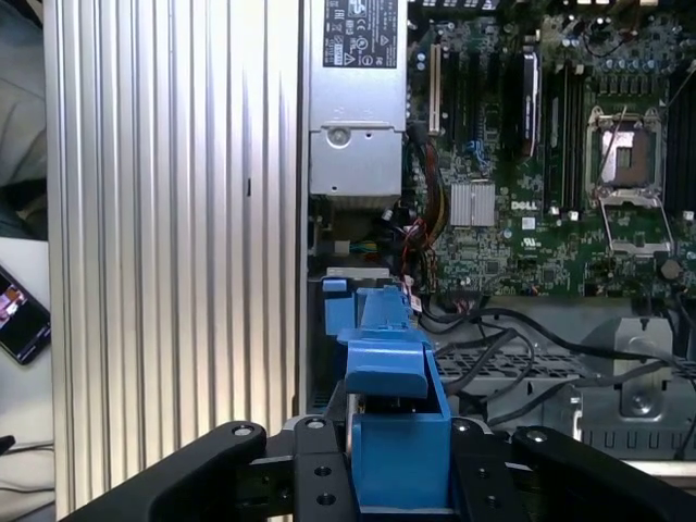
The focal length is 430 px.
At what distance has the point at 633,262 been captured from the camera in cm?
44.3

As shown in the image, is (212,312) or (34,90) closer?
(212,312)

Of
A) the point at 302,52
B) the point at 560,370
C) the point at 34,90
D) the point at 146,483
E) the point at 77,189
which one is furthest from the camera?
the point at 34,90

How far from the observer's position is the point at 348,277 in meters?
0.305

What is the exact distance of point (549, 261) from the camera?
1.458 feet

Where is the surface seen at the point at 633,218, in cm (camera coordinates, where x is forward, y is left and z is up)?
(44.2, -29.7, 5.1)

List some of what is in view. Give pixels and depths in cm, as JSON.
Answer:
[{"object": "blue carrier", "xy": [398, 435], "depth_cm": 10.1}]

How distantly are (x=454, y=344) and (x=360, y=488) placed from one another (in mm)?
376

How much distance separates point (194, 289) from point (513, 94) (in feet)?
1.214

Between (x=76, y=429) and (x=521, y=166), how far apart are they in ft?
1.779

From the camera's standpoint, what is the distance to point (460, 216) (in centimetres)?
43.5

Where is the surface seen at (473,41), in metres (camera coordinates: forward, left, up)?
(0.430, -0.127, 0.226)

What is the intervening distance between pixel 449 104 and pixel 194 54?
0.888 ft

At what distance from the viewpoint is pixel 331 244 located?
0.326m

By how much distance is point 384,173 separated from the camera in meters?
0.294

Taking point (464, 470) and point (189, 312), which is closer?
point (464, 470)

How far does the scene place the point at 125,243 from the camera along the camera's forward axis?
1.476 feet

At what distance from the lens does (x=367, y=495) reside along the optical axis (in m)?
0.100
